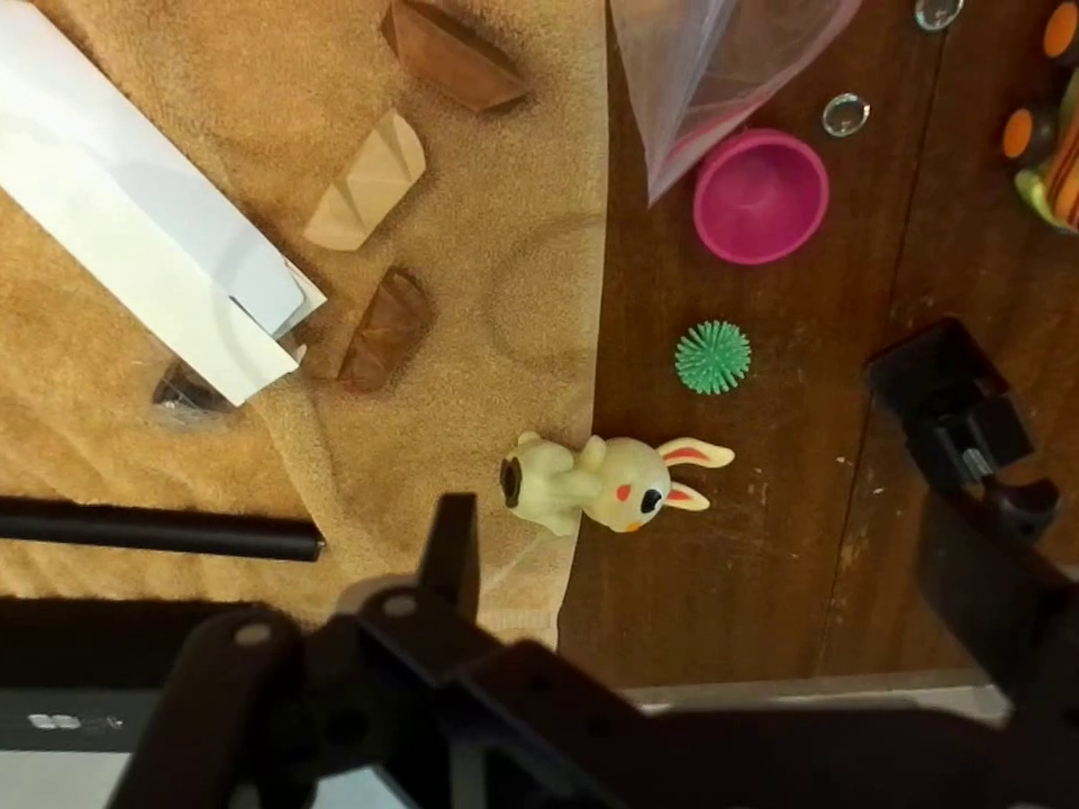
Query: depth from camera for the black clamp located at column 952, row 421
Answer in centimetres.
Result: around 40 centimetres
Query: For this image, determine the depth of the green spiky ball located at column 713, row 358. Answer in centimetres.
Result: around 42 centimetres
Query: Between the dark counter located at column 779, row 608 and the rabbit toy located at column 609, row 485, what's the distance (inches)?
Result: around 9 inches
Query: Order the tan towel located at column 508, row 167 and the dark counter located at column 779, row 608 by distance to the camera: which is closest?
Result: the tan towel
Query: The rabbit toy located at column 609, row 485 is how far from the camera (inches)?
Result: around 18 inches
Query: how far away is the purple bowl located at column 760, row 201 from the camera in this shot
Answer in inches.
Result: around 16 inches
